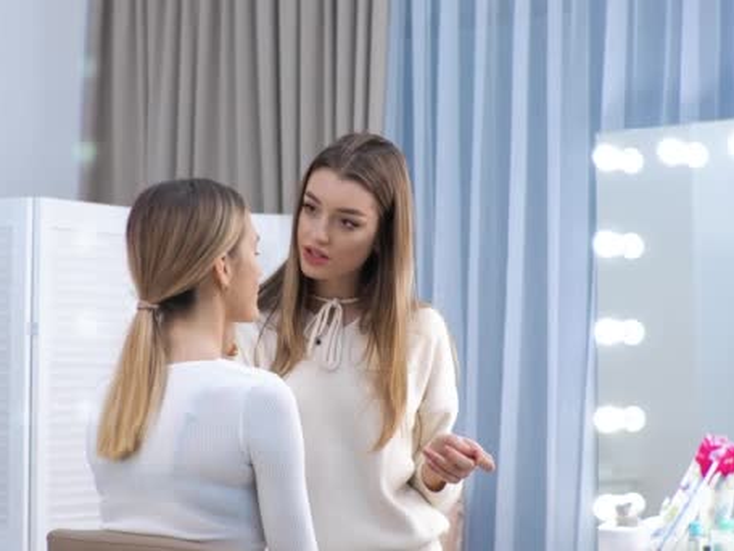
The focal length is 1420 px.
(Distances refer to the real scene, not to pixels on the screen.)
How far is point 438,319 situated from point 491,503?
46.8 inches

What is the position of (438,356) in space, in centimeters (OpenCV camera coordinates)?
(9, 10, 181)

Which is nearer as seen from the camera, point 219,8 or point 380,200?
point 380,200

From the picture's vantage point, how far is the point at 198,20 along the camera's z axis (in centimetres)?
347

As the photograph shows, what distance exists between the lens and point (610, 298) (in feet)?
8.91

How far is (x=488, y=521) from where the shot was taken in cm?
295

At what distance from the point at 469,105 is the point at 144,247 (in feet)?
5.59

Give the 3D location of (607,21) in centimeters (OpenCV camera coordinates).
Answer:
(47, -49, 277)

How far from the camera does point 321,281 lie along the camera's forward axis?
5.88 ft

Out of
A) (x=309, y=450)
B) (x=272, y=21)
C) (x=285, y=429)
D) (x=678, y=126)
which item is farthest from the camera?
(x=272, y=21)

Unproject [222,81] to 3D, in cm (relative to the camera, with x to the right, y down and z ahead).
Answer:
(-35, -47, 343)

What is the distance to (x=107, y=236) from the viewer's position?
9.68ft

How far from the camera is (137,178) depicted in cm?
357

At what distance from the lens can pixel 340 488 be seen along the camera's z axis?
66.8 inches

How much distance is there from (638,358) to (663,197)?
0.30m

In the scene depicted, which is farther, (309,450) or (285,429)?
(309,450)

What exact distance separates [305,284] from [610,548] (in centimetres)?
66

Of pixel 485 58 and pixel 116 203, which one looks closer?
pixel 485 58

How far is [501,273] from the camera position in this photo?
2.95 metres

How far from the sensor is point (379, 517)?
5.60ft

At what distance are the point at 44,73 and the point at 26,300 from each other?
0.97m

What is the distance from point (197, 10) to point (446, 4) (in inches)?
29.9

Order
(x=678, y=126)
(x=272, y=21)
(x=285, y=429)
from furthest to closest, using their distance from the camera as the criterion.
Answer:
(x=272, y=21) → (x=678, y=126) → (x=285, y=429)
